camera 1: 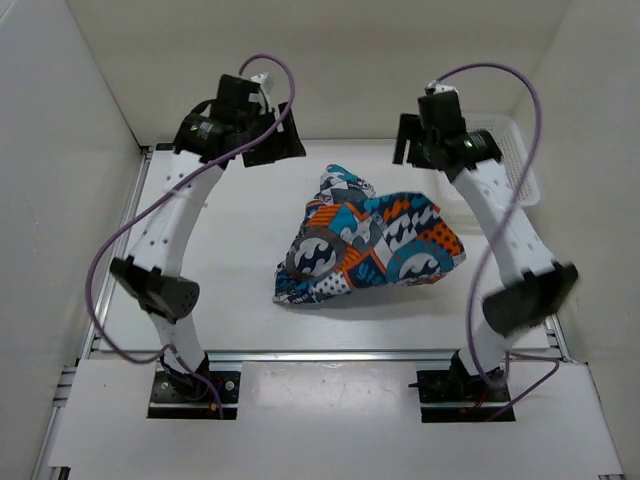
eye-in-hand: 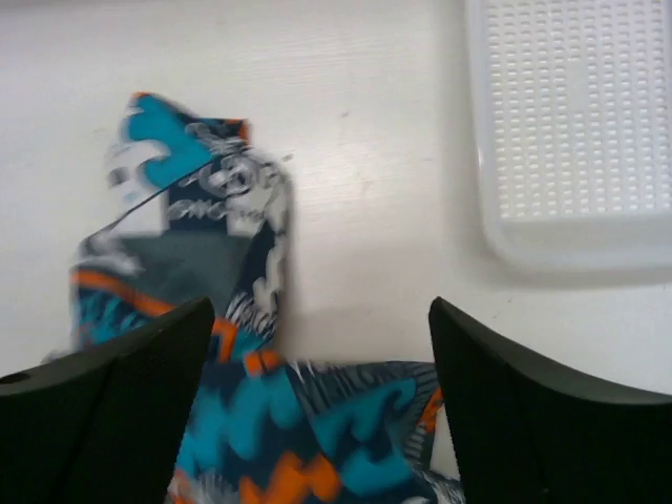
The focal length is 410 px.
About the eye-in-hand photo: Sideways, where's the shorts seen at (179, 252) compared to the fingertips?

left: 14 centimetres

